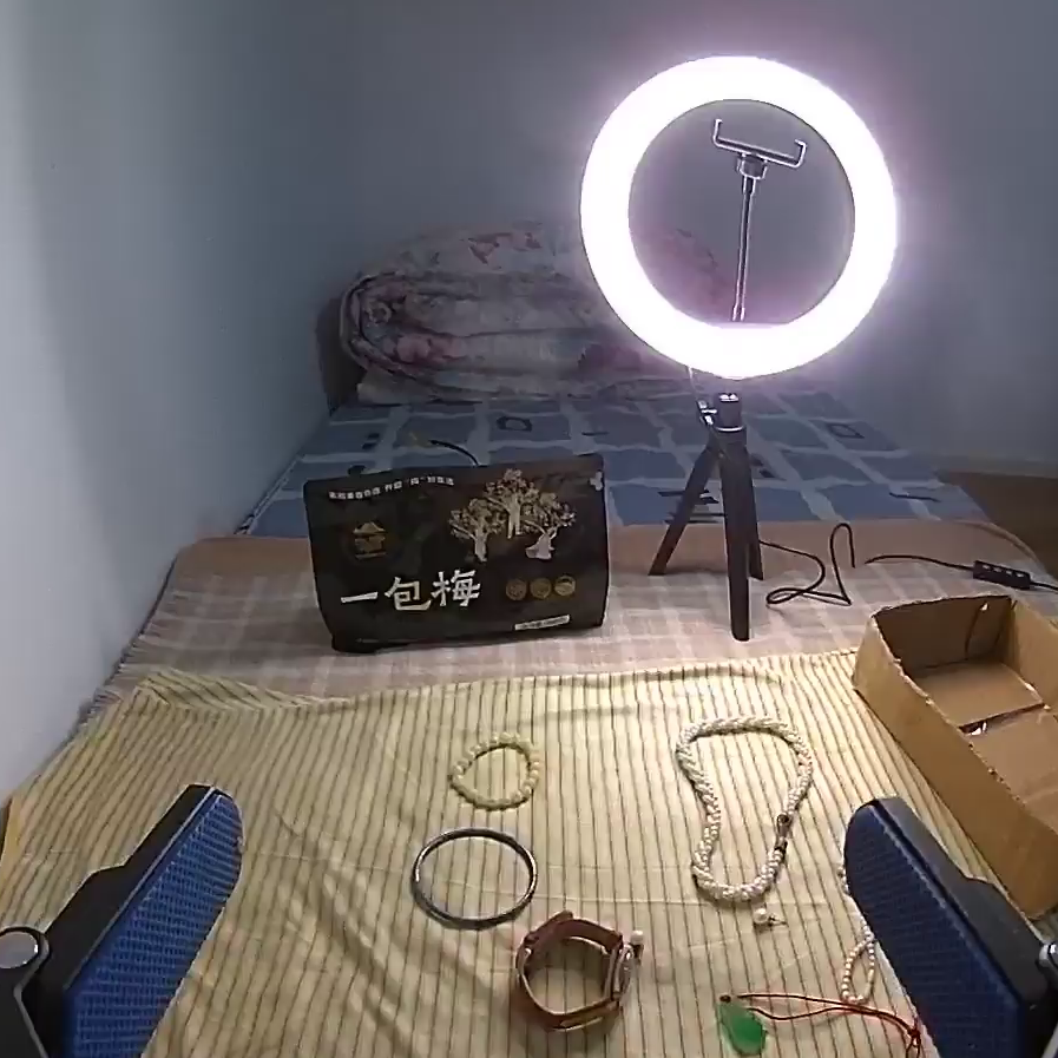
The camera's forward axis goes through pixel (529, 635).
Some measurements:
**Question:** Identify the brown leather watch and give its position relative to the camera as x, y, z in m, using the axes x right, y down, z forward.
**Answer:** (0.043, 0.177, 0.325)

